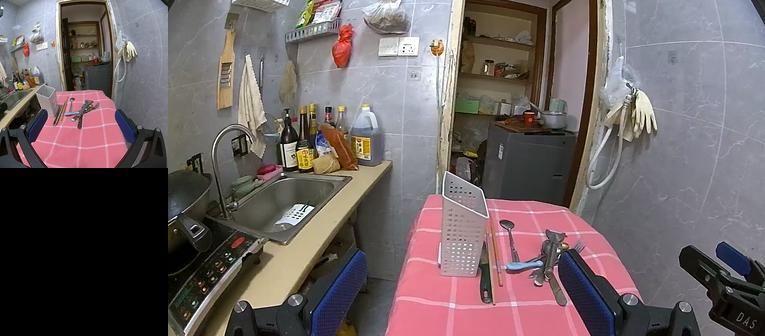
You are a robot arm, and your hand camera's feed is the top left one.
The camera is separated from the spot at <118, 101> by 1.118 m.
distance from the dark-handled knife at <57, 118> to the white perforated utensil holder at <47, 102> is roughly 0.109 m
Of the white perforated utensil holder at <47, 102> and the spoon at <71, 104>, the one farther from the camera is the spoon.
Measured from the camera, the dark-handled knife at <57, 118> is 0.394 m away.
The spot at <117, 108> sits 1.167 m from the camera.
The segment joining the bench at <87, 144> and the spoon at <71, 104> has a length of 0.300 m.
